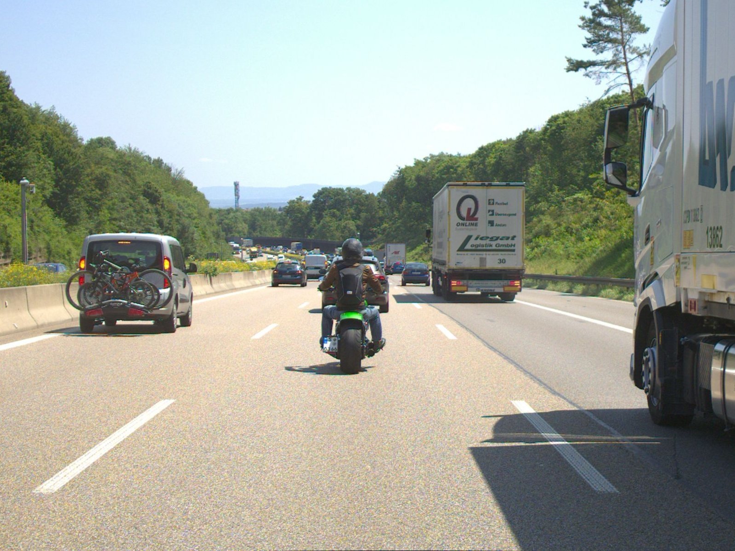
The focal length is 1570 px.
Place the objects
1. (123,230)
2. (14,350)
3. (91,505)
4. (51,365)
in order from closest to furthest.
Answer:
(91,505) < (51,365) < (14,350) < (123,230)

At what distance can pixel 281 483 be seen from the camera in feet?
33.3

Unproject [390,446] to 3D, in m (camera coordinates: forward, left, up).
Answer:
(12.17, -0.18, -1.31)

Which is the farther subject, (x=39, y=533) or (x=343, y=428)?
(x=343, y=428)

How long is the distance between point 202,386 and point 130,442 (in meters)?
5.03

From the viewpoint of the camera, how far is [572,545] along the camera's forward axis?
27.0 feet

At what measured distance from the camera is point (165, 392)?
54.5 feet

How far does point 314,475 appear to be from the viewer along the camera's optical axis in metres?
10.5

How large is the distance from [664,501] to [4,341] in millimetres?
17502

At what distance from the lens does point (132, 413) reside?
14.5 metres

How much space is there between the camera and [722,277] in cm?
1112

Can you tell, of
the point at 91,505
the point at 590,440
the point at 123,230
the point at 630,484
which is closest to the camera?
the point at 91,505

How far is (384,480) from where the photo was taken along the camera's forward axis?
10330 mm

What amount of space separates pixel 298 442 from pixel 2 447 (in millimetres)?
2256

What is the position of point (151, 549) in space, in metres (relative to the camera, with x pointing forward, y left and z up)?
(7.96, 1.09, -1.37)

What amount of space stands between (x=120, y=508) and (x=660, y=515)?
315 cm

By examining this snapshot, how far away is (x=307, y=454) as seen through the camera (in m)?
11.7

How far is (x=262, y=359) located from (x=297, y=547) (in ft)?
44.3

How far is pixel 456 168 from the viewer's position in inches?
2023

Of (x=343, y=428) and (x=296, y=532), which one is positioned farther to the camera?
(x=343, y=428)

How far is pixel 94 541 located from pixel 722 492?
3.98 m

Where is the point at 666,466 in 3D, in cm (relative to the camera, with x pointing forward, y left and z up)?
(1110, -211, -134)

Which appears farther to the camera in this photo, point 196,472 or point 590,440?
point 590,440
